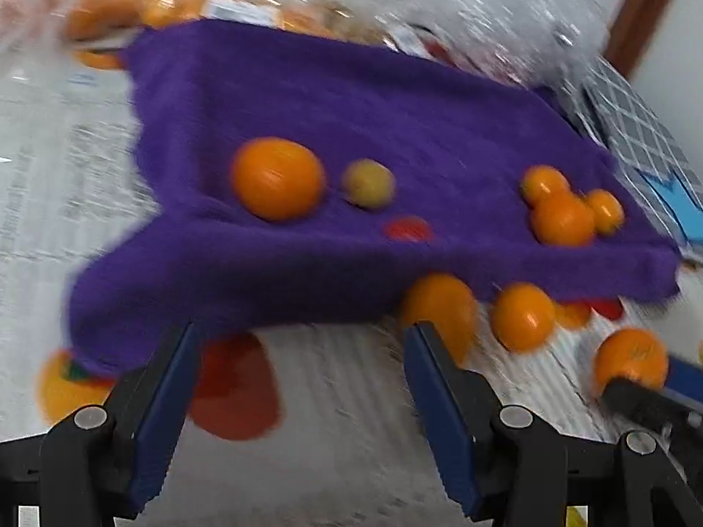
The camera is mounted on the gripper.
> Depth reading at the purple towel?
33.1 cm
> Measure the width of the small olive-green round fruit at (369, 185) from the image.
2.7 cm
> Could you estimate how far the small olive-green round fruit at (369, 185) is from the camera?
22.3 cm
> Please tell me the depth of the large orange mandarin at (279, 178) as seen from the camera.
19.3 cm
